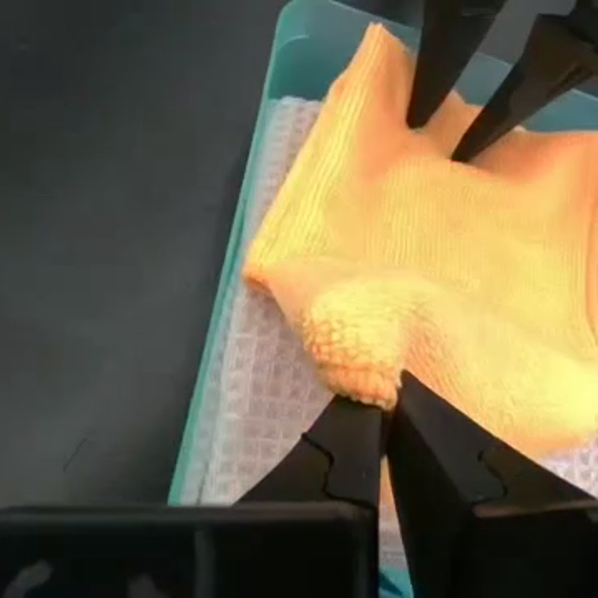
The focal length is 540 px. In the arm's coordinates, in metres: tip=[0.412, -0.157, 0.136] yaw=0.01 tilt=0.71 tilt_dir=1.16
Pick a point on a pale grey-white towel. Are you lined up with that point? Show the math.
Pale grey-white towel: at (256, 399)
Going straight down, the gripper lands at: (269, 430)
Gap right in the image ≈ -0.005 m
Gap up in the image ≈ 0.011 m
Image right, in the arm's axes = (cos(yaw), sin(yaw)) = (cos(0.01), sin(0.01)) = (1.000, 0.010)
Image up, in the arm's axes = (-sin(yaw), cos(yaw)) = (-0.010, 1.000)
Move = gap right * image right + gap up * image up = -0.005 * (1.000, 0.010) + 0.011 * (-0.010, 1.000) = (-0.005, 0.011) m
Goal = tip + move = (0.412, -0.157) + (-0.005, 0.011) = (0.407, -0.146) m
Distance to move = sqrt((-0.005)^2 + 0.011^2) = 0.012 m
Lined up (within 0.02 m)? 0.012 < 0.02, so yes
